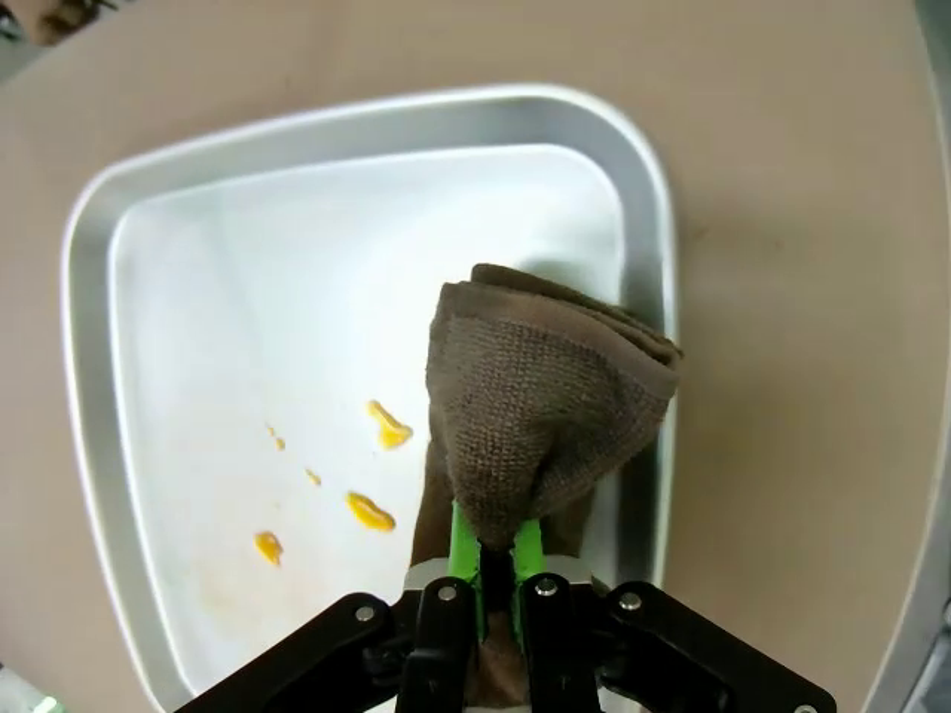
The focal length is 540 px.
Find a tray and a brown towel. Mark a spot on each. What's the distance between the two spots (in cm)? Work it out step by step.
Tray: pixel (256, 271), depth ≈ 23.3 cm
Brown towel: pixel (550, 385), depth ≈ 11.5 cm
Difference in the image plane ≈ 12.6 cm
Depth difference = 23.3 - 11.5 = 11.8 cm
Straight-line distance = √(difference in the image plane² + depth difference²) = √(12.6² + 11.8²) = 17.3 cm
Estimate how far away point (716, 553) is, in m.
0.21
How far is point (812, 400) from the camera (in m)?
0.19
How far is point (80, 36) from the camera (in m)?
0.24
